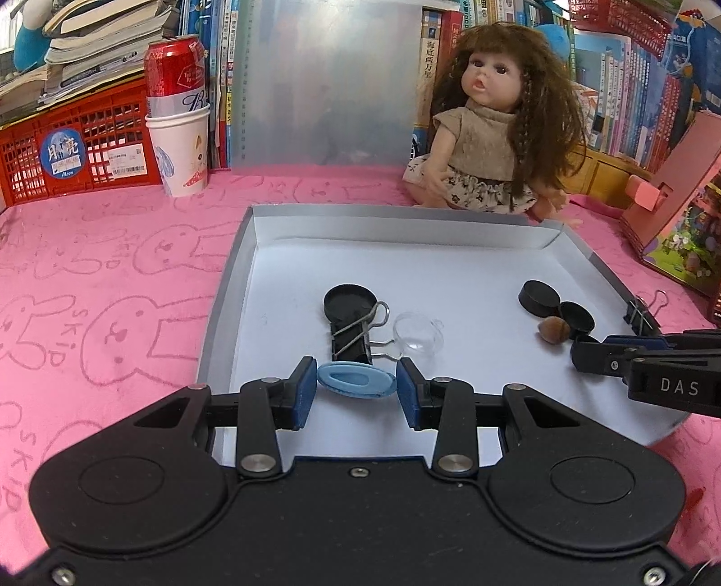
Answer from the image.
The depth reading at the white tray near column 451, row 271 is 26.0cm.
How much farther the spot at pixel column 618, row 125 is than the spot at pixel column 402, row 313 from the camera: 18.1cm.
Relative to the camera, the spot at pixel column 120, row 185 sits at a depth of 36.3cm.
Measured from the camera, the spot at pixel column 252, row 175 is 38.5cm away.
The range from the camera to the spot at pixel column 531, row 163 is 32.2cm.
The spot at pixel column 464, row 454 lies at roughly 6.3cm from the camera.
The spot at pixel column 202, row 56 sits 25.9cm from the camera.
